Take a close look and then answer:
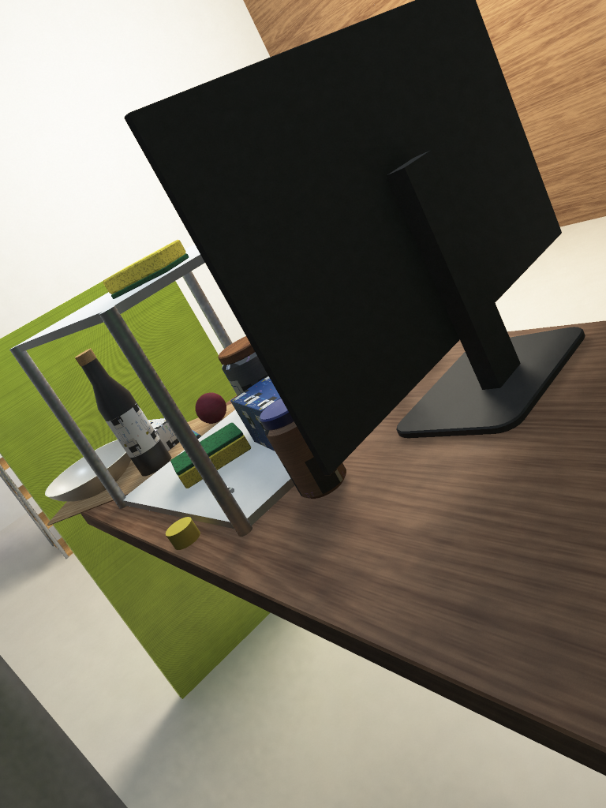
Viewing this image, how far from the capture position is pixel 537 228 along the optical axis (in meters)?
0.91

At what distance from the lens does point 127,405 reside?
1.12 metres

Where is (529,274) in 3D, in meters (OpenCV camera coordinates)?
(1.070, -0.612, 3.161)

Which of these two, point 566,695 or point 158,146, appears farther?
point 158,146

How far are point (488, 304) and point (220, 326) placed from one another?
0.55m

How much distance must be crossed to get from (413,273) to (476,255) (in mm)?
128

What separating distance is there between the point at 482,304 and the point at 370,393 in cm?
19.4

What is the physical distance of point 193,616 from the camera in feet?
5.35

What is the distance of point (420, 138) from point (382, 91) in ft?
0.23

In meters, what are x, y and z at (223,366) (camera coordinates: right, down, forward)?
(-0.122, -0.058, 1.033)

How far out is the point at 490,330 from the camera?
2.523 ft

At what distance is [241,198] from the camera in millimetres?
583

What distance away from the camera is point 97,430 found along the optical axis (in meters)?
1.50

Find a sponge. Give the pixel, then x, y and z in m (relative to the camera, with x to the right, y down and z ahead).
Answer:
(217, 450), at (-0.124, 0.067, 0.970)

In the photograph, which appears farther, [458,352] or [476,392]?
[458,352]

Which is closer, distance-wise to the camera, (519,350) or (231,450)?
(519,350)

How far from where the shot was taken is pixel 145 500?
101.2 cm

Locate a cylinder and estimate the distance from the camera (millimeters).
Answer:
[182, 533], 824 millimeters

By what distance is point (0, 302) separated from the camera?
3.65m
